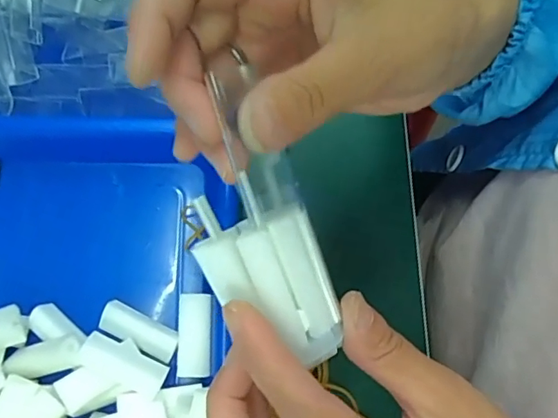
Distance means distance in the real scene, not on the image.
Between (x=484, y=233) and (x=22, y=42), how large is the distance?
1.004ft

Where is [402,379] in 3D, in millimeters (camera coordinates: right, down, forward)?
(45, 62, 189)

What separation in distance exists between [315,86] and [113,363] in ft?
0.62

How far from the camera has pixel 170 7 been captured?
0.16 metres

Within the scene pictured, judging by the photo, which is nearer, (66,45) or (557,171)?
(557,171)

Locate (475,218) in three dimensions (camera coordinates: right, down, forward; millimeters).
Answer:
(121, 6, 321)

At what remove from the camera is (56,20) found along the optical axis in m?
0.32

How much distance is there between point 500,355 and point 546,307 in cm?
4.2

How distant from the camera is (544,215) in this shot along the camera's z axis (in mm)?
249

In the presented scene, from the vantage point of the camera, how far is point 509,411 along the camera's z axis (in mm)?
252

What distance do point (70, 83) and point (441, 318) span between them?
279 millimetres

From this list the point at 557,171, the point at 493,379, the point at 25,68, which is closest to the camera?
the point at 557,171

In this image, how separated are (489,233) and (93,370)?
234 mm

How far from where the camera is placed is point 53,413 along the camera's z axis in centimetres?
26.0

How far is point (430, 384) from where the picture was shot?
188 millimetres

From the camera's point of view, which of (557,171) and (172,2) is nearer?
(172,2)

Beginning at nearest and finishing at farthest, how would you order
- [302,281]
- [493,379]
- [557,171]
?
[302,281] → [557,171] → [493,379]

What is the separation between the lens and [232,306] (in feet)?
0.54

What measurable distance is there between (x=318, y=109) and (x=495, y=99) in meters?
0.13

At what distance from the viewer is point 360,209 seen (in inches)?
12.45

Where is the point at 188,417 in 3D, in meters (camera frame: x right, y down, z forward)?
(-0.046, 0.106, 0.258)

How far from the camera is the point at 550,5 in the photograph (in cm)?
23.3

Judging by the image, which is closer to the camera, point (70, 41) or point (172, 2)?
point (172, 2)
